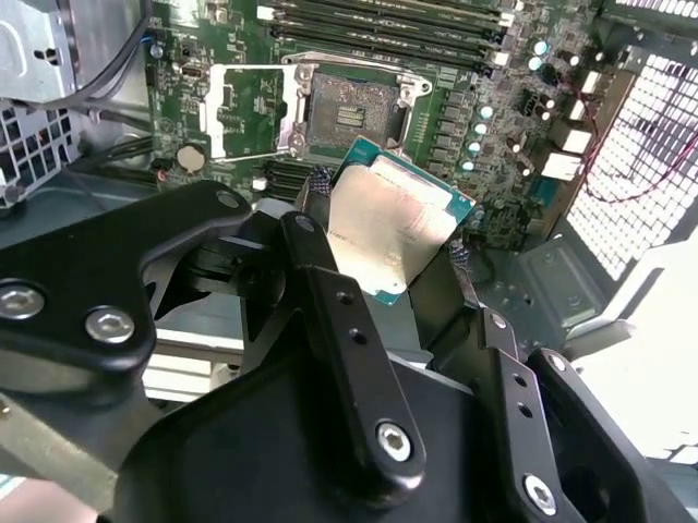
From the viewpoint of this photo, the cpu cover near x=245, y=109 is 30.7 centimetres away.
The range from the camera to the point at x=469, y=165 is 31.9 centimetres.
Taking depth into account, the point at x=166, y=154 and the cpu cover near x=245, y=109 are 7.3 centimetres apart.
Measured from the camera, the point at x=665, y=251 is 20.6 centimetres away.
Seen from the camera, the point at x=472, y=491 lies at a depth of 6.9 centimetres.
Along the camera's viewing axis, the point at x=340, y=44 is 27.9 centimetres out.
